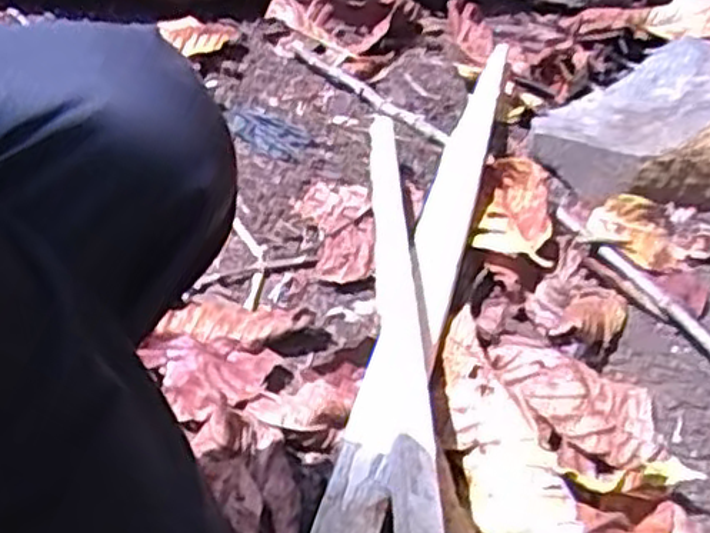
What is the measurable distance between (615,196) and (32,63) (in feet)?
2.252

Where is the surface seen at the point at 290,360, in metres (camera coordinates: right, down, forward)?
(-0.059, 0.083, 0.809)

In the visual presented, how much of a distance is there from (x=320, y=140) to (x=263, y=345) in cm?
29.8

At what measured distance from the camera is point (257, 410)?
741 millimetres

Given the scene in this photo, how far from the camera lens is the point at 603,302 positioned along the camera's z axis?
890 mm

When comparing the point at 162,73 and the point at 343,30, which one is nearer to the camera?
the point at 162,73

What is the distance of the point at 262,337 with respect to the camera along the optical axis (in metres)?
0.802

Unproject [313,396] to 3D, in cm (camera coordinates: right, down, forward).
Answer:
(-3.6, 10.6, 75.3)

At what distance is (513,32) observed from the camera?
119.1 cm

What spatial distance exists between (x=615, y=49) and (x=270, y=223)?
0.511 metres

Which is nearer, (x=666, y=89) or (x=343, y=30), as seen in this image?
(x=666, y=89)

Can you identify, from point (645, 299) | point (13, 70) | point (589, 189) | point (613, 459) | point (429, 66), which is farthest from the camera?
point (429, 66)

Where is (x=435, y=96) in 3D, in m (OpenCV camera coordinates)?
(0.090, -0.201, 1.095)

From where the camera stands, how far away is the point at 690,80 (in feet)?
3.405

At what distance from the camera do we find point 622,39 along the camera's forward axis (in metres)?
1.159

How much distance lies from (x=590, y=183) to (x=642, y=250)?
0.317ft

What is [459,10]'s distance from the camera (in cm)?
120.2

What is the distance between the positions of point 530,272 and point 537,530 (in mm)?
276

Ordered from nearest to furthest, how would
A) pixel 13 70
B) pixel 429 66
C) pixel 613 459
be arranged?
pixel 13 70 < pixel 613 459 < pixel 429 66

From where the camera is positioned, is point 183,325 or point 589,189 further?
point 589,189

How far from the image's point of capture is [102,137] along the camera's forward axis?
0.356 metres

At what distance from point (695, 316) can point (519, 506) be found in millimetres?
290

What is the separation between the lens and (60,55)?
0.370m
